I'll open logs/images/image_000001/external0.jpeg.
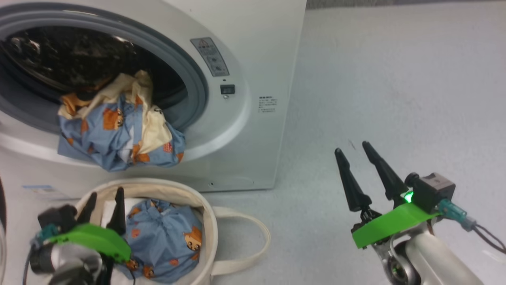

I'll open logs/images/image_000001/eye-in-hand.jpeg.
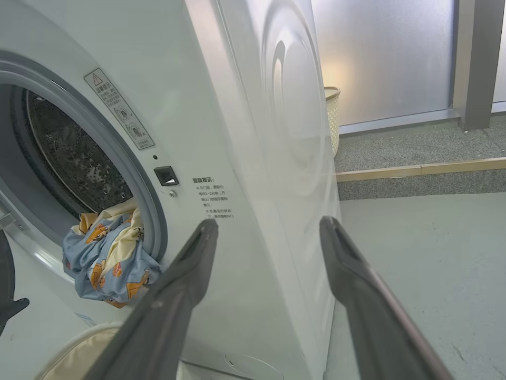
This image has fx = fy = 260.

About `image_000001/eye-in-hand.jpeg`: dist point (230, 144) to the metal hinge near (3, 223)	52 centimetres
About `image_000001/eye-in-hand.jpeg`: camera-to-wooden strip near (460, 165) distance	77 centimetres
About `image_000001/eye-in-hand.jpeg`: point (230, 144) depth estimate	22 centimetres
